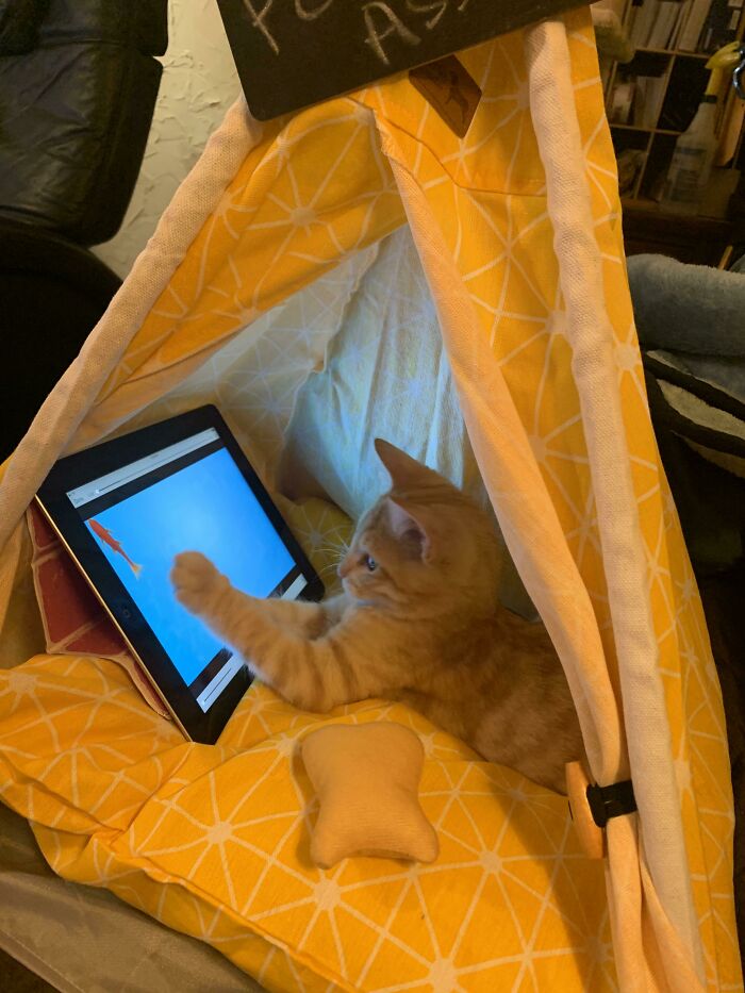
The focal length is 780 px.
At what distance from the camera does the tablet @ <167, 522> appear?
roughly 53.7 cm
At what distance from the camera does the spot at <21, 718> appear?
roughly 42.4 cm
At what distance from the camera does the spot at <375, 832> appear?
roughly 38.1 cm
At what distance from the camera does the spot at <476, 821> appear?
roughly 41.8 cm
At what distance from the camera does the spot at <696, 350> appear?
roughly 56.2 cm
